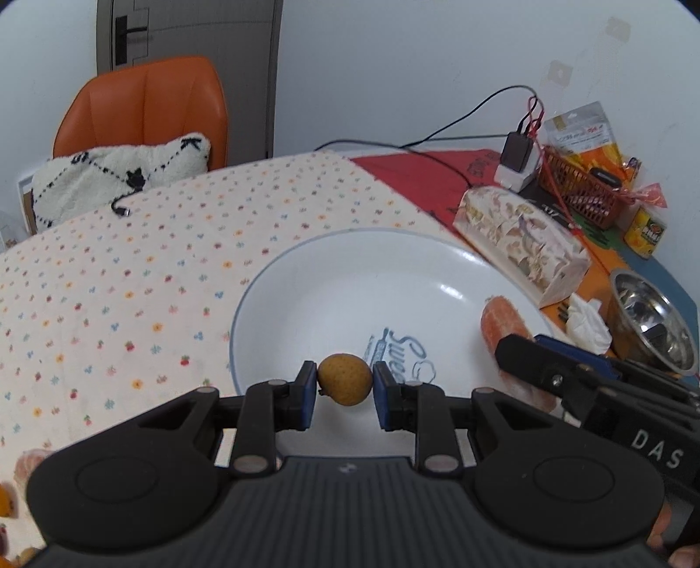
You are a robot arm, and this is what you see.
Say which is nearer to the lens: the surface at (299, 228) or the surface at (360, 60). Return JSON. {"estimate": "surface at (299, 228)"}
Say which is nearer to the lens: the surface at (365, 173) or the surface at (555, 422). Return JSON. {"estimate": "surface at (555, 422)"}
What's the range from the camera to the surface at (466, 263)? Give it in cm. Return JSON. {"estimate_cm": 24.7}
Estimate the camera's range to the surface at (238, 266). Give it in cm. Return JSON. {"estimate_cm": 26.4}
